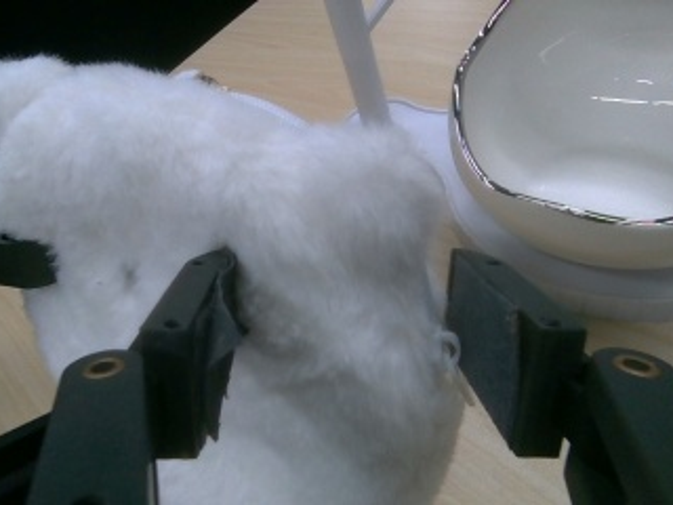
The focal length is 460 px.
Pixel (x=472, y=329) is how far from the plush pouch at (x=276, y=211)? 1.9 in
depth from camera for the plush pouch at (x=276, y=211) 4.1 in
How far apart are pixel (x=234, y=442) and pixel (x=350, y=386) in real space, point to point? 1.5 in
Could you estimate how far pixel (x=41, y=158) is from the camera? 4.3 in
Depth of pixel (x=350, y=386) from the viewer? 4.1 in
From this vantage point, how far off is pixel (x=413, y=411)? 4.1 in
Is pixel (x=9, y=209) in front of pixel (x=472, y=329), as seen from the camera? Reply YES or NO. NO
